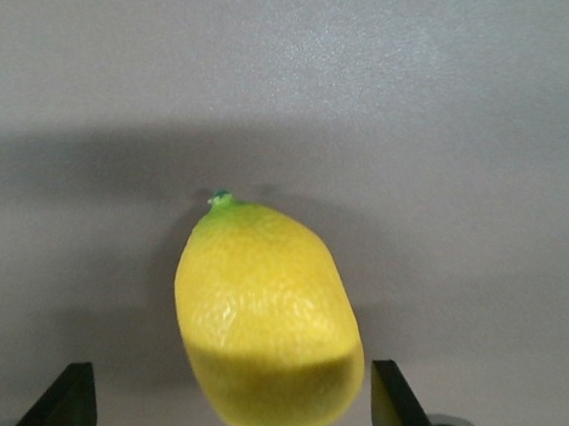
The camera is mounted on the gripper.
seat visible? nope
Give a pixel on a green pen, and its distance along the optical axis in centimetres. This image doesn't seem to have a green pen in it.
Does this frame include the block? nope
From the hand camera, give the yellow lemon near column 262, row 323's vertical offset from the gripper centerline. 2.4 centimeters up
